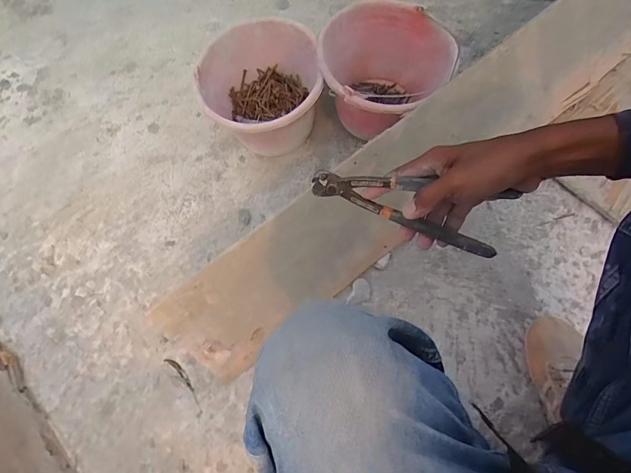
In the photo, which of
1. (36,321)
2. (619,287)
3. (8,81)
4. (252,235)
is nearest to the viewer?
(619,287)

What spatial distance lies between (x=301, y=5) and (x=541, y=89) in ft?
1.815

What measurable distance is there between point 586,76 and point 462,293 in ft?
1.683

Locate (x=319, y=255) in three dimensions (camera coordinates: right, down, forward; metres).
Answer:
(0.007, 0.031, 0.648)

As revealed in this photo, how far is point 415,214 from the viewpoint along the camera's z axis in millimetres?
425

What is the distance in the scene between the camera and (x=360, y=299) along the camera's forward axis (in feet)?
2.230

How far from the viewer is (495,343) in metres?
0.647

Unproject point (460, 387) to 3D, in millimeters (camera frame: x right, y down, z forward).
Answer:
(229, 239, 620)

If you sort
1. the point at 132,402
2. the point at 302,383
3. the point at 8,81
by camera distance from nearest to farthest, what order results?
the point at 302,383
the point at 132,402
the point at 8,81

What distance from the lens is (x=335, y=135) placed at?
0.816 metres

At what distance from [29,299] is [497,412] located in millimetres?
836

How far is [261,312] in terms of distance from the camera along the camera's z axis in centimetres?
63.4

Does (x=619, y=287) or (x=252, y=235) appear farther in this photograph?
(x=252, y=235)

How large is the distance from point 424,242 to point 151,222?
0.546 meters

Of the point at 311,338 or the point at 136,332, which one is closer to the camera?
the point at 311,338

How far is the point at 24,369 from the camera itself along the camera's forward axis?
2.250 feet

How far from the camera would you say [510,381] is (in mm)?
619

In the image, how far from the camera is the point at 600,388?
0.376 meters

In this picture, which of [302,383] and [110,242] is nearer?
[302,383]

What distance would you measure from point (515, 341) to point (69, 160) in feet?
3.071

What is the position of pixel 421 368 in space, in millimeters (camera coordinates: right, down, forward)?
(71, 89, 264)

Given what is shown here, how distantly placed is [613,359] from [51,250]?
2.929ft

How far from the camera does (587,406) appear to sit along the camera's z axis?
38.7 cm
